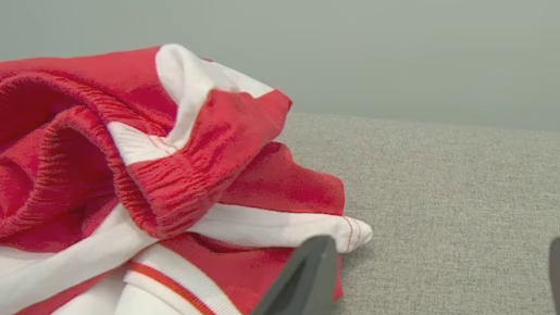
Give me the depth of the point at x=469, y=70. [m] It's about 0.670 m away.
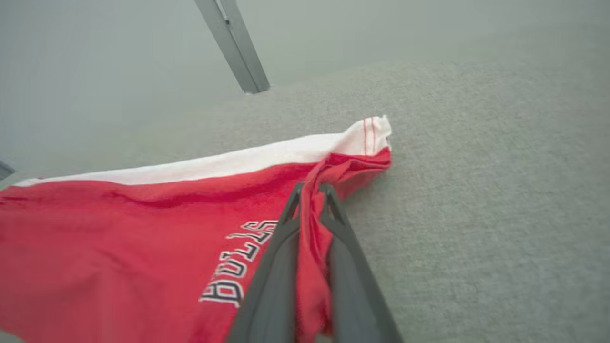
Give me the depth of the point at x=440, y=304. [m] It's about 0.109 m away.
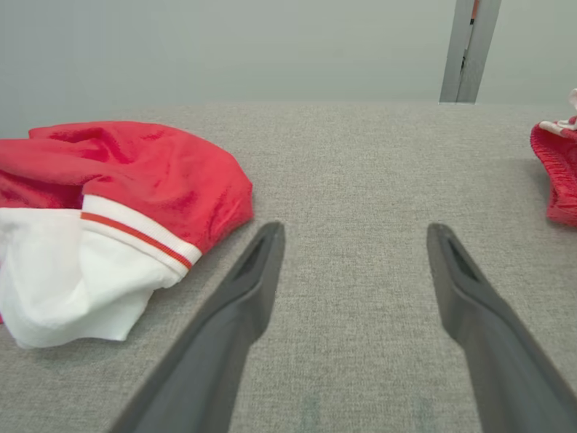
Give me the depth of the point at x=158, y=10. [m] It's about 0.627 m away.
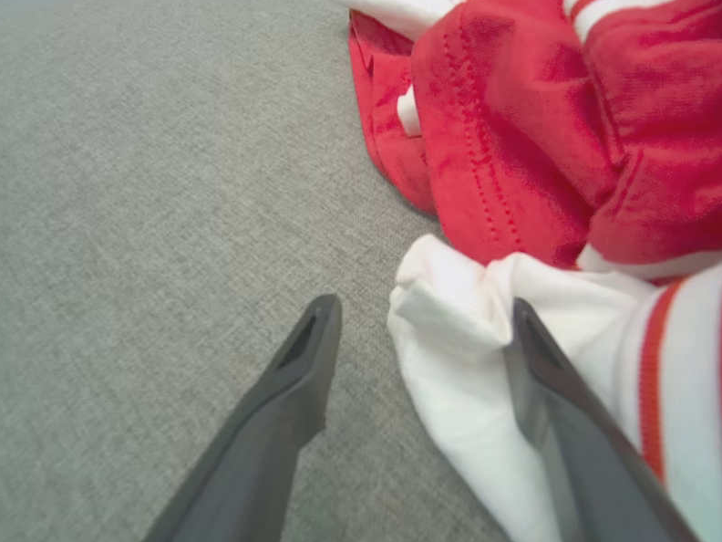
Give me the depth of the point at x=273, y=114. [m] It's about 0.187 m away.
